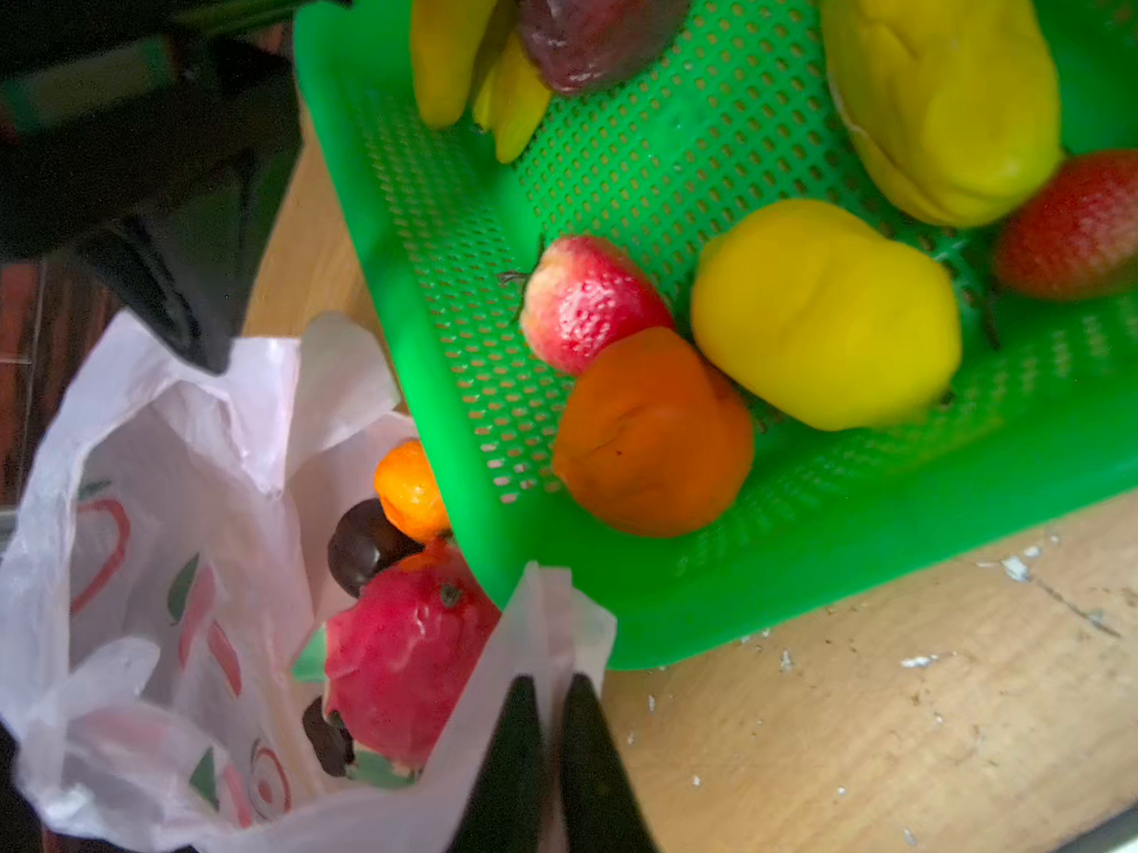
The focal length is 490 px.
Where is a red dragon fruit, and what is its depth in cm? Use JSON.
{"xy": [406, 643], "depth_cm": 22.5}
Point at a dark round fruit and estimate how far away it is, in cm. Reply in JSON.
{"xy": [368, 544], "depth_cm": 31.3}
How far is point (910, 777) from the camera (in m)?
0.18
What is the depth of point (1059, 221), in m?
0.13
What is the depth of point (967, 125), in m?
0.13
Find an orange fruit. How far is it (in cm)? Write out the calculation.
Pixel: (657, 435)
Opposite edges: (582, 374), (725, 510)
Apparent size = √((725 - 582)² + (510 - 374)²) = 197 px
Actual size ≈ 6.7 cm
Depth = focal length × actual size / apparent size = 490 × 6.7 / 197 = 16.7 cm
